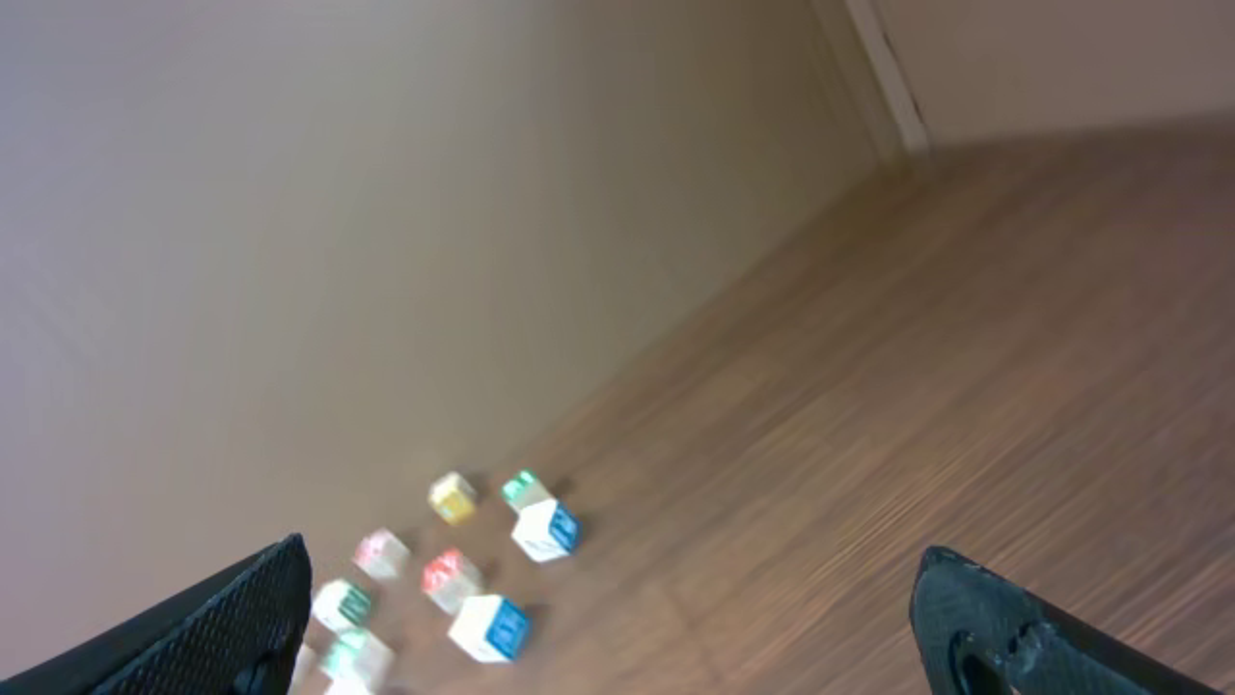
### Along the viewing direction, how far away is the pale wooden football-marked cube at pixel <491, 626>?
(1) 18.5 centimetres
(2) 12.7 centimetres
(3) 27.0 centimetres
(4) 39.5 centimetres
4

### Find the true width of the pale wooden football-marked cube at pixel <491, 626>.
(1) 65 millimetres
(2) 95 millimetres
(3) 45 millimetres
3

